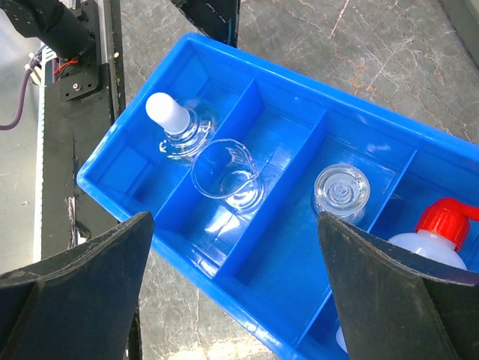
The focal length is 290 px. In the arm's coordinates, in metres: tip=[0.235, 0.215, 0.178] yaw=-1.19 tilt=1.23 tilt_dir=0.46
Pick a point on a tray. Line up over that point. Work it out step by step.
Tray: at (299, 247)
Spot straight below the gripper: (273, 255)
Error right in the picture ~ 0.026 m
Error up in the picture ~ 0.007 m
Picture right, in the arm's axes = (cos(yaw), sin(yaw)) = (cos(-1.19), sin(-1.19)) = (0.372, -0.928)
Picture up, in the arm's axes = (-sin(yaw), cos(yaw)) = (0.928, 0.372)
Move = error right * picture right + error up * picture up = 0.026 * (0.372, -0.928) + 0.007 * (0.928, 0.372) = (0.016, -0.022) m
Goal = tip + move = (0.235, 0.215) + (0.016, -0.022) = (0.251, 0.193) m
Distance to move = sqrt(0.016**2 + (-0.022)**2) = 0.027 m
Lined up already (within 0.02 m)? 0.027 >= 0.02, so no
